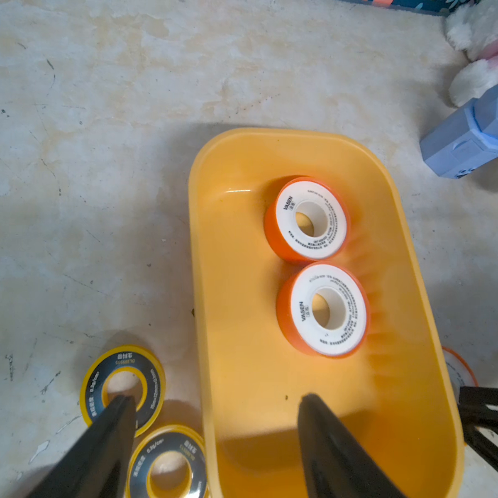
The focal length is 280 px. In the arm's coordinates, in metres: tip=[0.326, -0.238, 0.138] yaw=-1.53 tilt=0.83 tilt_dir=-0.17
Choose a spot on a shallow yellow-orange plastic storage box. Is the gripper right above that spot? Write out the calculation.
Shallow yellow-orange plastic storage box: pixel (385, 389)
Going straight down, the gripper lands at: (200, 388)
Gap right in the picture: about 0.150 m
Gap up in the picture: about -0.009 m
Picture right, in the arm's axes = (cos(yaw), sin(yaw)) = (cos(-1.53), sin(-1.53)) = (0.041, -0.999)
Picture up, in the arm's axes = (-sin(yaw), cos(yaw)) = (0.999, 0.041)
Move = gap right * picture right + gap up * picture up = 0.150 * (0.041, -0.999) + (-0.009) * (0.999, 0.041) = (-0.003, -0.150) m
Goal = tip + move = (0.326, -0.238) + (-0.003, -0.150) = (0.323, -0.388) m
Distance to move = sqrt((-0.003)^2 + (-0.150)^2) = 0.150 m
Lined up (within 0.02 m)? 0.150 >= 0.02, so no
